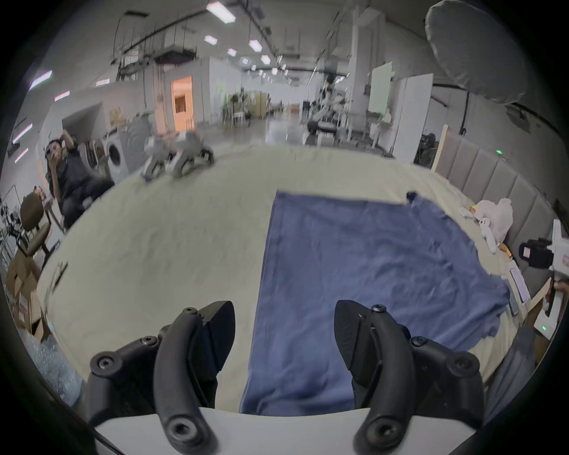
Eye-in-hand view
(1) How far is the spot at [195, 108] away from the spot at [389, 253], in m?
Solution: about 7.456 m
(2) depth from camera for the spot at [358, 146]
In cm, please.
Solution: about 323.5 cm
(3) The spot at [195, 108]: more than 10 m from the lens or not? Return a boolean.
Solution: false
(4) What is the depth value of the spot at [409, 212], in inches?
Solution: about 16.9 in
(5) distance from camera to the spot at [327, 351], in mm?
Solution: about 179 mm
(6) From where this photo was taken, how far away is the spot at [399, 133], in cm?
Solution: about 242.3 cm
